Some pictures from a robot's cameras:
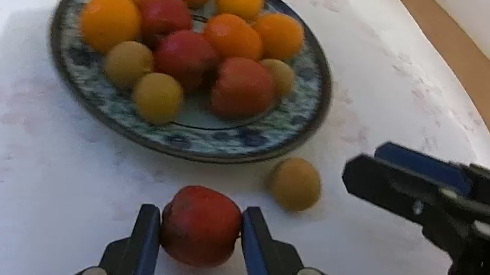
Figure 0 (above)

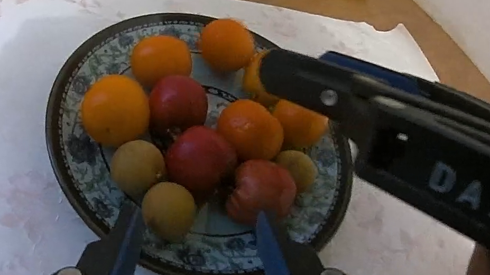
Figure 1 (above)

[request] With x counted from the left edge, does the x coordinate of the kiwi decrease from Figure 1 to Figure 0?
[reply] no
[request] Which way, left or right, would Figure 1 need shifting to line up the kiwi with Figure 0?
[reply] right
